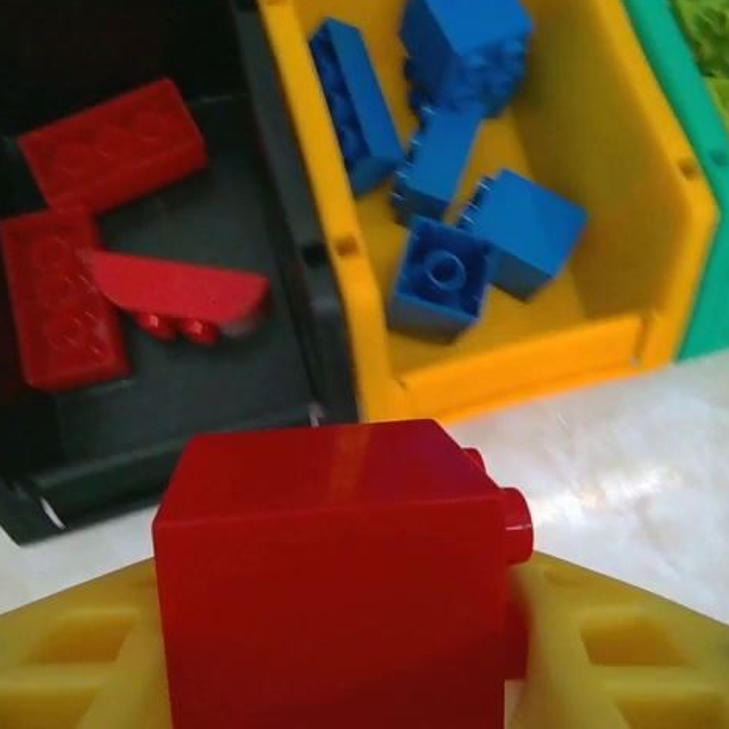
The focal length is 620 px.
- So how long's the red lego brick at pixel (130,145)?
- 63 millimeters.
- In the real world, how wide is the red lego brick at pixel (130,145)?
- 37 millimeters.
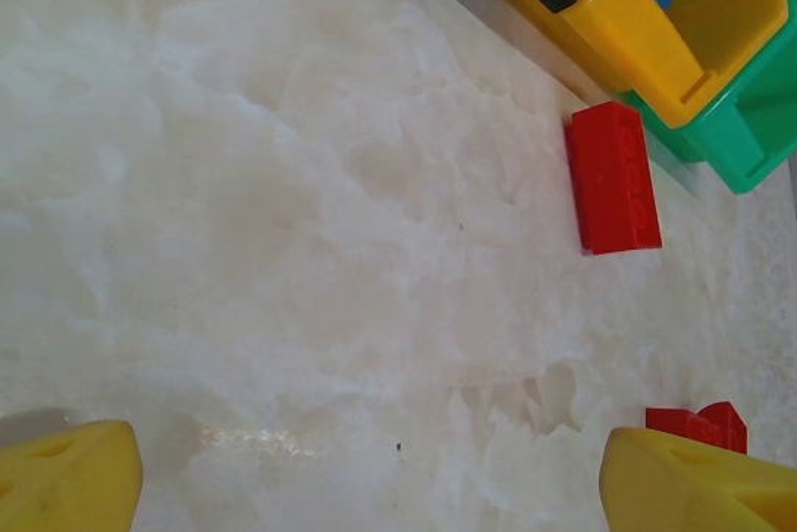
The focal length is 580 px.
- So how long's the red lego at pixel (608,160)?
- 62 millimeters.
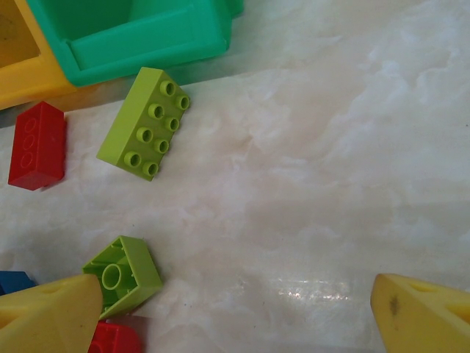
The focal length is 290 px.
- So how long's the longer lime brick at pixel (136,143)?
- 62 millimeters.
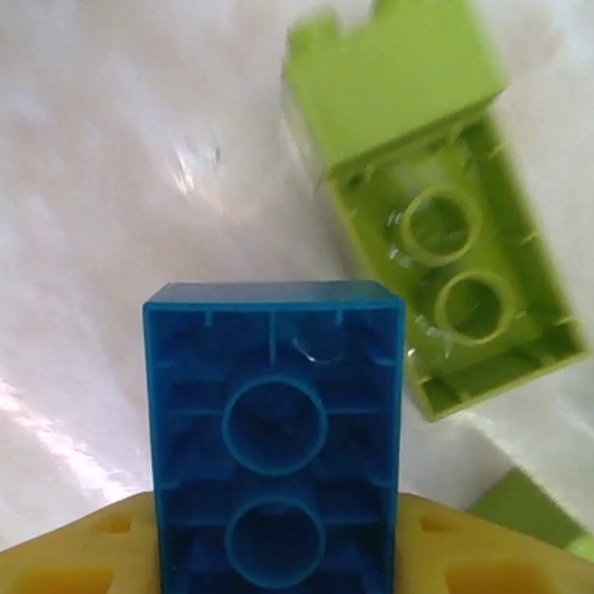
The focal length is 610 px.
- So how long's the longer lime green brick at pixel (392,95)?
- 67 millimeters.
